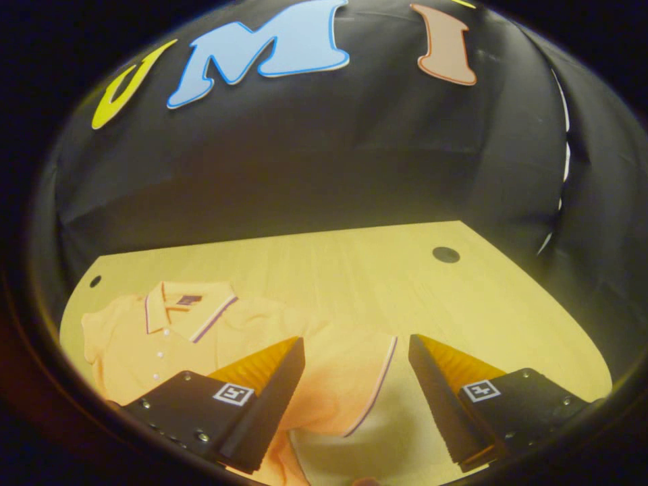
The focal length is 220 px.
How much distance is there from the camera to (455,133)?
1.072ft

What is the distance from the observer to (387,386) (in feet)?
0.54

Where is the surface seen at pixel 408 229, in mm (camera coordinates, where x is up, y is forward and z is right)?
(34, 442, 183)

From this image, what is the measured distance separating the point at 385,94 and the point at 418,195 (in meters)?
0.25

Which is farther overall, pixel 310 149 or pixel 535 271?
pixel 535 271

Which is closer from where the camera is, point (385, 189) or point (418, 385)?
point (418, 385)

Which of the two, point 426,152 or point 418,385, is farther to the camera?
point 426,152

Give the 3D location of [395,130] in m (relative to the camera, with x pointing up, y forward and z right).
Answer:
(0.236, 0.329, 0.122)

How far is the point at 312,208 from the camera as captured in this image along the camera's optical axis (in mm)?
424

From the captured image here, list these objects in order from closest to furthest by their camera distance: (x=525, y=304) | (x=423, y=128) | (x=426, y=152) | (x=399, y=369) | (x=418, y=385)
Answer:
(x=418, y=385) → (x=399, y=369) → (x=525, y=304) → (x=423, y=128) → (x=426, y=152)

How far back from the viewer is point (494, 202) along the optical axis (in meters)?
0.39

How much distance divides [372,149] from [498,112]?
0.34 m

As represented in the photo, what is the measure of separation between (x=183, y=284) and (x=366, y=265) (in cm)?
32.1

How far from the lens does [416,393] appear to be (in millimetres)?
151

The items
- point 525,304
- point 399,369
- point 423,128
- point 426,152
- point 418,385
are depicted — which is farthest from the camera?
point 426,152

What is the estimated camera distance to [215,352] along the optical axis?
20.5cm

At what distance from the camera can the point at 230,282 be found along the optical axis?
1.070 feet

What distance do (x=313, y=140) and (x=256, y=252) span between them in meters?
0.25

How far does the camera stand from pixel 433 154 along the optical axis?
0.36 metres

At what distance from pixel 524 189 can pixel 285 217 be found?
1.859 ft

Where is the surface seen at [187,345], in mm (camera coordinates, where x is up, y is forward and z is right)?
(-147, 210, -188)

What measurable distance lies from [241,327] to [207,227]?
281mm

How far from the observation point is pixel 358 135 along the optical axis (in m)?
0.33
